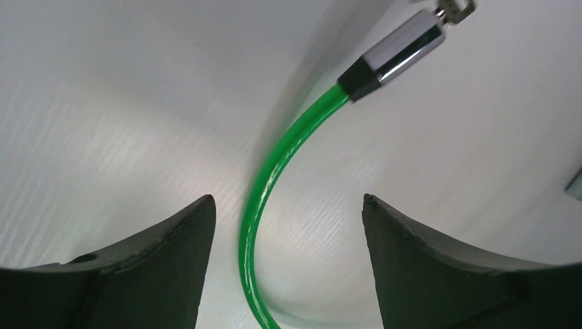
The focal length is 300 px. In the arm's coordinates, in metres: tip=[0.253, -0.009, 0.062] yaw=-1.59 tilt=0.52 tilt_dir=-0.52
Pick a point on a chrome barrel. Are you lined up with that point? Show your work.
Chrome barrel: at (401, 51)
Going straight down, the gripper lands at: (269, 162)
Error right in the image: about 0.067 m
Error up in the image: about 0.068 m
Image right, in the arm's axes = (cos(yaw), sin(yaw)) = (cos(-1.59), sin(-1.59)) = (-0.019, -1.000)
Image up, in the arm's axes = (-sin(yaw), cos(yaw)) = (1.000, -0.019)
Move = error right * image right + error up * image up = 0.067 * (-0.019, -1.000) + 0.068 * (1.000, -0.019) = (0.067, -0.068) m
New position = tip + move = (0.253, -0.009) + (0.067, -0.068) = (0.320, -0.077) m
Length of the move = sqrt(0.067^2 + (-0.068)^2) = 0.095 m
Lined up (within 0.02 m)? 0.095 >= 0.02, so no
